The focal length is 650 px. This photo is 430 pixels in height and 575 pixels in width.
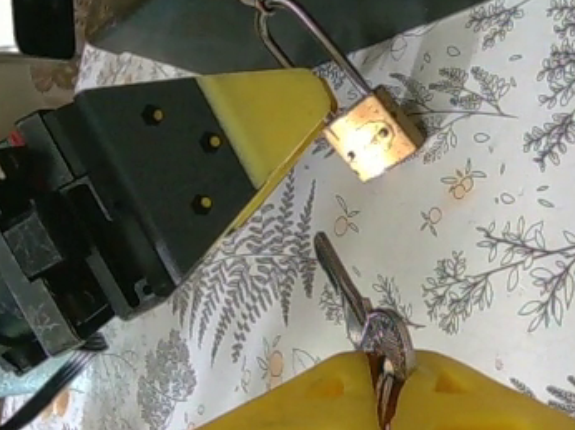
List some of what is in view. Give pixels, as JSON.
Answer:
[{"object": "thin silver key", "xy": [358, 307]}]

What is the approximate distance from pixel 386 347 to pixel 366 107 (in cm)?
14.2

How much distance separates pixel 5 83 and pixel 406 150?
131 millimetres

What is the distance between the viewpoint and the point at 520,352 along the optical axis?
0.176 metres

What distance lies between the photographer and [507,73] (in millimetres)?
195

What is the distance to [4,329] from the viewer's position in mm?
219

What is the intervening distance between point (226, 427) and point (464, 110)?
159 millimetres

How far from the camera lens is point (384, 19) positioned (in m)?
0.232

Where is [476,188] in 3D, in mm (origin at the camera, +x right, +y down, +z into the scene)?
(59, -8, 200)

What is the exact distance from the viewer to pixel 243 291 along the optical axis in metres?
0.316

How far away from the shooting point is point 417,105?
230 mm

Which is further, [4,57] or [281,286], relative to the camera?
[281,286]

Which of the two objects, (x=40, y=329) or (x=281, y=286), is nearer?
(x=40, y=329)

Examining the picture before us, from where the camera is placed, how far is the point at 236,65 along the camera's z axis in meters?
0.310

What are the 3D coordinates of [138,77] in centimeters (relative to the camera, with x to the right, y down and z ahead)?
(-11.6, -10.9, 52.2)

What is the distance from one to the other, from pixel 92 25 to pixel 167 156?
5.75 inches

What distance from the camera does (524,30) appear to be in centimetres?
19.1
